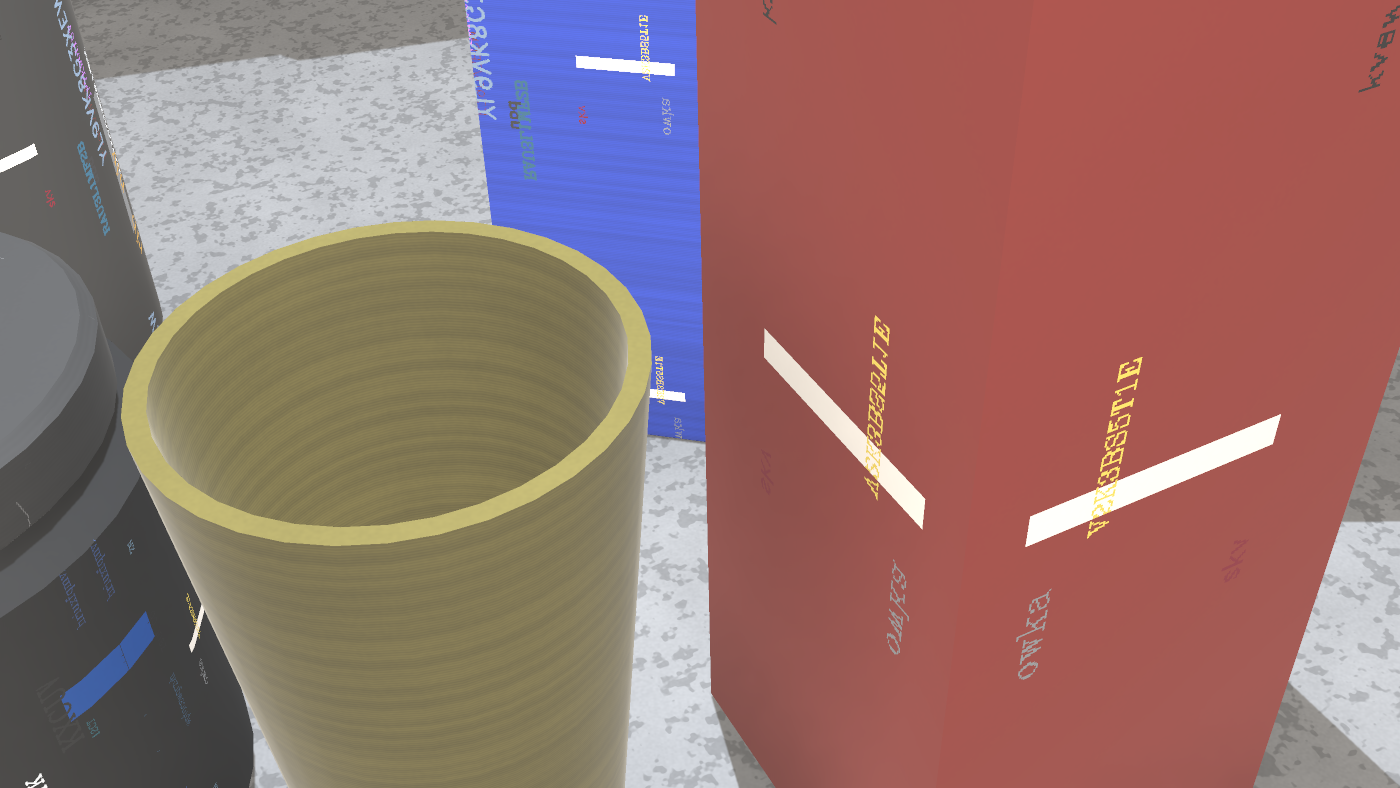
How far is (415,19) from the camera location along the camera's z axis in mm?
531

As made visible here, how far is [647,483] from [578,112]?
86mm

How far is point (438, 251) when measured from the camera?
0.732 feet

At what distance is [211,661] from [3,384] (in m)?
0.07

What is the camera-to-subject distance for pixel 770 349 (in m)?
0.22

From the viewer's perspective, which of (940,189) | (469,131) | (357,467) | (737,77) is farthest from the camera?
(469,131)

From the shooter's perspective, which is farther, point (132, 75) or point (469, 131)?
point (132, 75)

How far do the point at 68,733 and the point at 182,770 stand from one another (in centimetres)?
3.0

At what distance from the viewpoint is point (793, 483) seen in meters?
0.23

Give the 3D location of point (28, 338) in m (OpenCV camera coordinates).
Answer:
(-0.095, -0.008, 0.219)

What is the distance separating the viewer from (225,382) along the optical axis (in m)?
0.21

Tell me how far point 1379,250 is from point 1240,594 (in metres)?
0.06

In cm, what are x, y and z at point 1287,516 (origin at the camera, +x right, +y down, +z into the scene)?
(8.4, 1.7, 22.0)

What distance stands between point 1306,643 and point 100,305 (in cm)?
27.1

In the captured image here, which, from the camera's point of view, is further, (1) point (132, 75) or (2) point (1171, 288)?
(1) point (132, 75)

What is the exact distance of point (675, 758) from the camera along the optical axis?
286 millimetres

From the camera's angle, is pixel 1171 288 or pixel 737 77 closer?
pixel 1171 288

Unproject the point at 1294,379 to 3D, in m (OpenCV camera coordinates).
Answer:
(0.077, -0.002, 0.201)

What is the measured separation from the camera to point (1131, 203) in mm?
165

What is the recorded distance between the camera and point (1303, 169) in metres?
0.18

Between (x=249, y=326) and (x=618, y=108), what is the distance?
0.11 m

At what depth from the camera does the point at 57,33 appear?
326 mm

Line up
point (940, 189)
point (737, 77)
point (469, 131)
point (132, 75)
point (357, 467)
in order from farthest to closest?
point (132, 75) → point (469, 131) → point (357, 467) → point (737, 77) → point (940, 189)
